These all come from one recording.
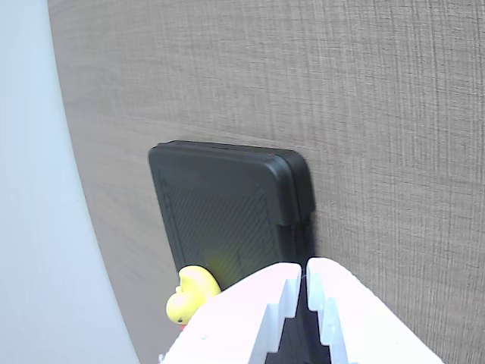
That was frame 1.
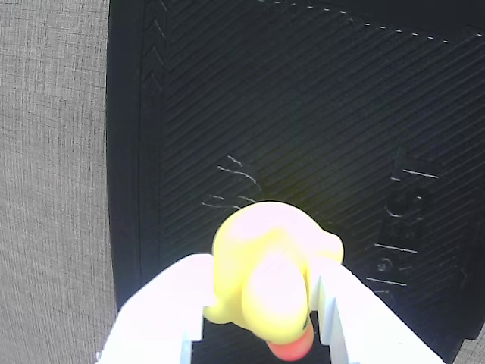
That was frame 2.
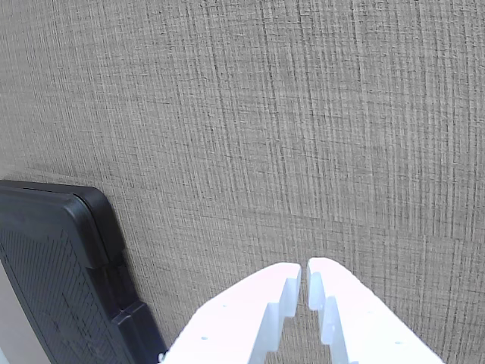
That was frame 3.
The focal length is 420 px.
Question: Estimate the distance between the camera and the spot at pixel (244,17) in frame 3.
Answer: 109 mm

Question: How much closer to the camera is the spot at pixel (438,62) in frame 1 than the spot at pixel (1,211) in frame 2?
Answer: 39 mm

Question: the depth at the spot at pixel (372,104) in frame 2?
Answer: 110 mm

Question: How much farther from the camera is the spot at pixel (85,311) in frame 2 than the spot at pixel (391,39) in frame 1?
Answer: 47 mm

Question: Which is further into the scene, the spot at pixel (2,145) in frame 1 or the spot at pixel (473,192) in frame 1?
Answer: The spot at pixel (2,145) in frame 1

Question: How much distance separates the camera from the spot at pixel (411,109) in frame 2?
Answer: 108 mm

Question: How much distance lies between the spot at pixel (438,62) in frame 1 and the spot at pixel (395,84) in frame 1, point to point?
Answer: 19 mm

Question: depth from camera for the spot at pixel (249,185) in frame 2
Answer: 126 mm

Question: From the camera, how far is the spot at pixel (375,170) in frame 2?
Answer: 118 mm

